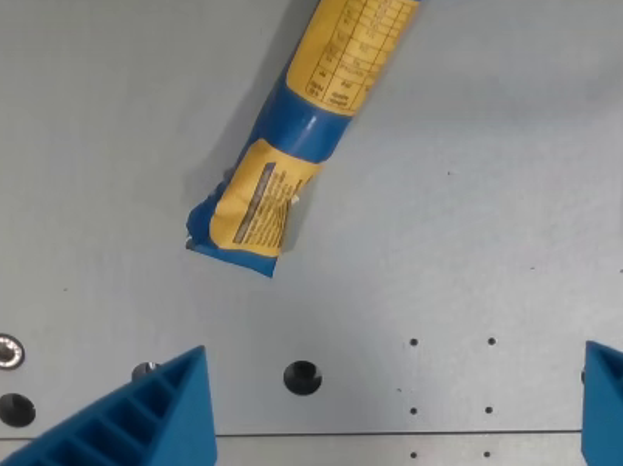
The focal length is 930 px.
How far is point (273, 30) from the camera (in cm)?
37.5
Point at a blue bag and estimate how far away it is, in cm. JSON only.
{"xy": [310, 113], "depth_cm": 35.6}
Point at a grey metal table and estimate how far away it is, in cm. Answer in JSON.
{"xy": [524, 209], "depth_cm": 41.1}
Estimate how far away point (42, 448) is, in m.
0.115
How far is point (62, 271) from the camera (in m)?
0.418
